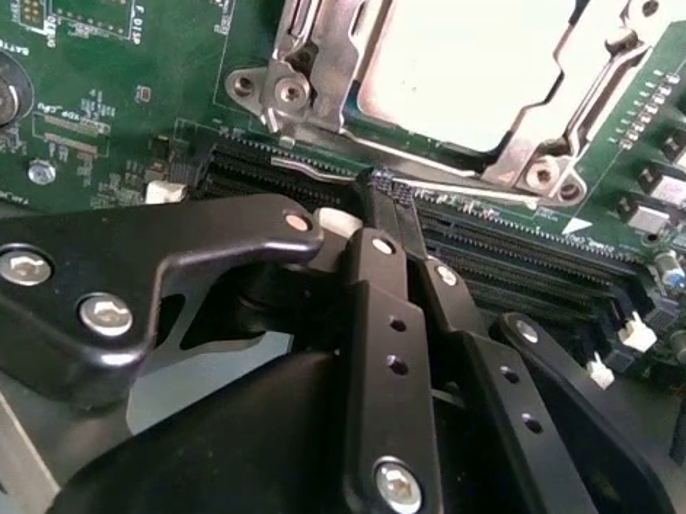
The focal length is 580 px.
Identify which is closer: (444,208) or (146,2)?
(146,2)

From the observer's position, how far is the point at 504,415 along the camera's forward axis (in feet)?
0.278

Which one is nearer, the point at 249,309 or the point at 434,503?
the point at 434,503

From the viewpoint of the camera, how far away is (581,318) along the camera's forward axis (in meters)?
0.188

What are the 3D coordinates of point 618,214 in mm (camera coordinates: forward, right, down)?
(168, 80, -12)

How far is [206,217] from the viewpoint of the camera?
10.1 cm

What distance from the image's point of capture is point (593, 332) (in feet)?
0.619

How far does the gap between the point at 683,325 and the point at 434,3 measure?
0.140 metres

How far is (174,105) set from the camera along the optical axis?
15.3cm

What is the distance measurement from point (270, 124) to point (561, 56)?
0.237 feet

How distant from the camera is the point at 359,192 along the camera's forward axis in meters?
0.149

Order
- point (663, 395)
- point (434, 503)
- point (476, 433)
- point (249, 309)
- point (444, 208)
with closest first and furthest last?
point (434, 503)
point (476, 433)
point (249, 309)
point (444, 208)
point (663, 395)

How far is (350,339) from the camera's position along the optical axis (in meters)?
0.089

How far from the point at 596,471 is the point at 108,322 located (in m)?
0.081

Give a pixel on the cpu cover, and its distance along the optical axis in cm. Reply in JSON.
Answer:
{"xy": [603, 58], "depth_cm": 13.2}

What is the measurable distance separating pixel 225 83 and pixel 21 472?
10.8cm

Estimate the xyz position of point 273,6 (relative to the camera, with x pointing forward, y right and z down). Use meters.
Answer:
(0.135, -0.017, -0.060)

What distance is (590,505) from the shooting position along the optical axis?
75mm
